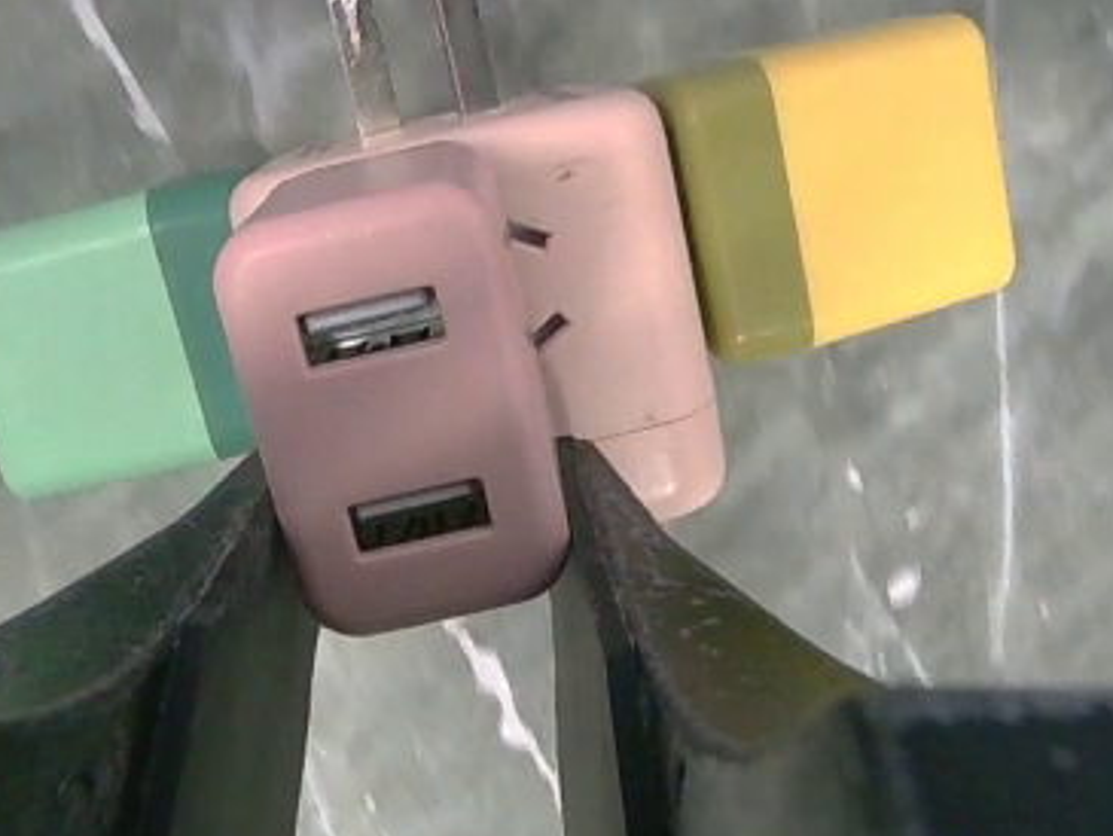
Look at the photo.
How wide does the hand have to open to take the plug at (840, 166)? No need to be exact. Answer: 4 centimeters
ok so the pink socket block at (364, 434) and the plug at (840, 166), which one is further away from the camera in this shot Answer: the plug
